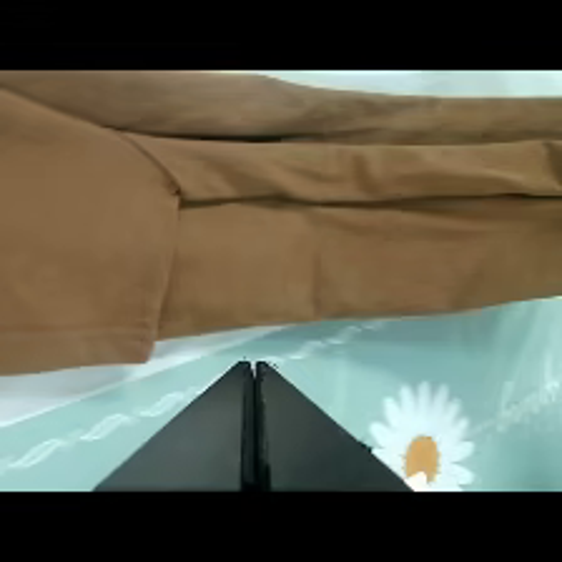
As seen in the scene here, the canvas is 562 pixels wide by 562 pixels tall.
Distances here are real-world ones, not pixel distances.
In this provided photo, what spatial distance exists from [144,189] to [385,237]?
0.570ft

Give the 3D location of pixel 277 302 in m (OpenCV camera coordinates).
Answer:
(0.010, 0.007, 0.380)

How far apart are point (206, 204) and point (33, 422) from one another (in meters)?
0.154

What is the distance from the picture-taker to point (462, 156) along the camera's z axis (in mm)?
424

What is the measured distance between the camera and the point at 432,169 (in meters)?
0.411

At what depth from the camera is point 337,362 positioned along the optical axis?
41.0 cm

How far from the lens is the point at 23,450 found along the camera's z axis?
29.8 cm

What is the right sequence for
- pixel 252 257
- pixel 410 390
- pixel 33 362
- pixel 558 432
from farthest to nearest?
pixel 558 432 → pixel 410 390 → pixel 252 257 → pixel 33 362

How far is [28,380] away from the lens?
0.990ft

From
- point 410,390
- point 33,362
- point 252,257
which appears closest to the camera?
point 33,362

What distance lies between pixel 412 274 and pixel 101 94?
0.243 metres

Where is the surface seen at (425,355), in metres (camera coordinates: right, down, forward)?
(0.124, 0.049, 0.457)

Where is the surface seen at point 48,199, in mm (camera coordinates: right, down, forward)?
(-109, -47, 309)

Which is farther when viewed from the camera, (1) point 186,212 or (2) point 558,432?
(2) point 558,432

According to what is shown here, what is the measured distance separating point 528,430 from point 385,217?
0.247m

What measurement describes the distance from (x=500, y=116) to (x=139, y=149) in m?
0.299

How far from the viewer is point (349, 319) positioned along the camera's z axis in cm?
41.8

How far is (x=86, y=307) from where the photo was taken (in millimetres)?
316

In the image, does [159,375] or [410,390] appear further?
[410,390]

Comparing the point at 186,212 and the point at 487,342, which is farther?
the point at 487,342

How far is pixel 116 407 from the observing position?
32.5 centimetres

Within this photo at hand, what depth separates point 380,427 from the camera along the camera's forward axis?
0.427 m

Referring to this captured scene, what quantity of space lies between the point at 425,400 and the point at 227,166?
232 mm
